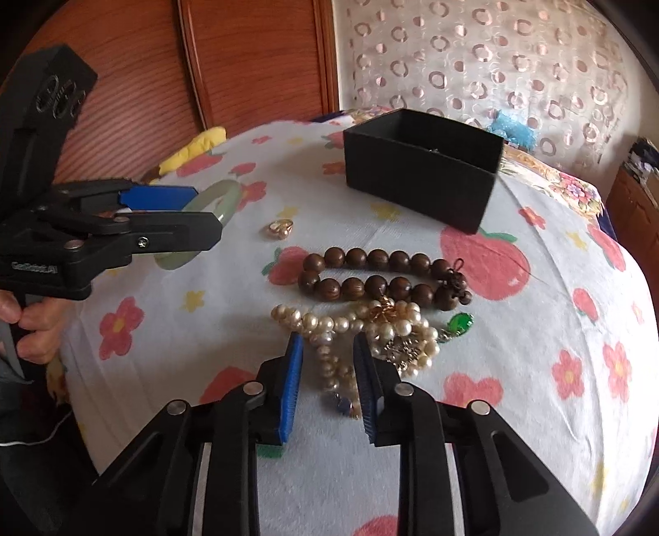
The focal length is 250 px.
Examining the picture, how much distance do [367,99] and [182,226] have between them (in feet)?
7.645

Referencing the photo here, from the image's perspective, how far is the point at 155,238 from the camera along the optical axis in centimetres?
8.7

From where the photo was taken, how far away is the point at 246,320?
5.68 inches

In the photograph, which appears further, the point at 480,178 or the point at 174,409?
the point at 480,178

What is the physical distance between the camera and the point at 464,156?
0.229 metres

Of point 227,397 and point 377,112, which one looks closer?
point 227,397

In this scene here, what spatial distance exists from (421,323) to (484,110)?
207.7cm

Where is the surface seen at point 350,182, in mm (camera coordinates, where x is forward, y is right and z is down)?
(223, 20, -88)

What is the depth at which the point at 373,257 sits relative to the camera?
0.155 metres

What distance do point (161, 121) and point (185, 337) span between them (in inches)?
32.83

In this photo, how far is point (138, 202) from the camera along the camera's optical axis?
0.442ft

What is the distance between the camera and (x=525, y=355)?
0.369 feet

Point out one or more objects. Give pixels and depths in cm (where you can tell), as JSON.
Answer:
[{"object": "green pendant", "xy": [459, 322], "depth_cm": 11.9}, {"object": "wooden headboard", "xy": [247, 62]}, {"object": "brown wooden bead bracelet", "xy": [371, 276]}, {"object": "pearl necklace", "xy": [330, 363]}, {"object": "gold ring", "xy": [281, 228]}]

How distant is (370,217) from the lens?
197 millimetres

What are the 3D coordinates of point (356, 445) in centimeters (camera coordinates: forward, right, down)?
(9.7, 1.3, 7.6)

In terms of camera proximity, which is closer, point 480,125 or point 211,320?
point 211,320

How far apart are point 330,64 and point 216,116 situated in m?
0.725

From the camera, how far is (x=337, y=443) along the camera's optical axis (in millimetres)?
99
